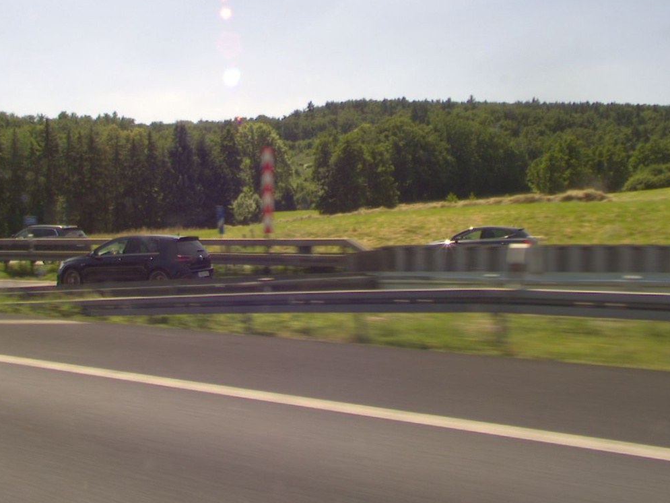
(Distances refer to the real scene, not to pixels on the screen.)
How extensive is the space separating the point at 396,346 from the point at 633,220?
91.2ft

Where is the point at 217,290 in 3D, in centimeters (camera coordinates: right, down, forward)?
(-233, 75, 1288)

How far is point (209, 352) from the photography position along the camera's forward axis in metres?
8.34

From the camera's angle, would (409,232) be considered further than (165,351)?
Yes

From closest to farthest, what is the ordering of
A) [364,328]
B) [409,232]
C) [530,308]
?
[530,308] < [364,328] < [409,232]

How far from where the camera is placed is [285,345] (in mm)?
9042

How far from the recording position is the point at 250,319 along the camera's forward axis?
438 inches

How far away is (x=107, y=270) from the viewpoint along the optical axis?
1593cm

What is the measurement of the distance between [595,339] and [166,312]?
6635mm

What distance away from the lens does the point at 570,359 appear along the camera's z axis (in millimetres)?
8587

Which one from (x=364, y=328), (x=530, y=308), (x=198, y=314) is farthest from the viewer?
(x=198, y=314)

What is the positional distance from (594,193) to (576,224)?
12.0 m

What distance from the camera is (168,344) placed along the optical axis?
352 inches

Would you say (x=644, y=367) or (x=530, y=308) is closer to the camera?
(x=644, y=367)

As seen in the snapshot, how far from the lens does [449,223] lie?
3636 cm

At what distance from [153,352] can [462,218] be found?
29896 millimetres

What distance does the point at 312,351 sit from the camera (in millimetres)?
8539

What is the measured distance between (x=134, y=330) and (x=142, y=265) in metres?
5.59

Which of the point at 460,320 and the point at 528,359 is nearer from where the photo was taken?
the point at 528,359

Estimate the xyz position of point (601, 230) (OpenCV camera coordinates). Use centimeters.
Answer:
(1240, -101, 3320)

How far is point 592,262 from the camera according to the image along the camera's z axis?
16131mm

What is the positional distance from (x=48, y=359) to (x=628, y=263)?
513 inches

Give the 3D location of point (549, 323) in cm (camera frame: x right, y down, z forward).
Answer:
(311, 101, 1032)
